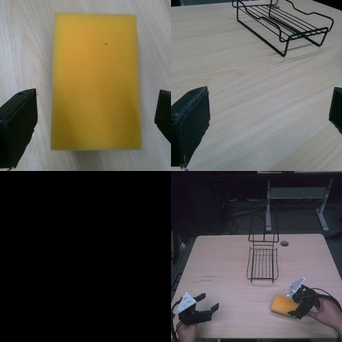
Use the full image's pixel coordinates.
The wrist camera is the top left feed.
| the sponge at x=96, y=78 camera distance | 122 mm |
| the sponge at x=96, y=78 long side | 108 mm |
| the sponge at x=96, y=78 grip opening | 68 mm |
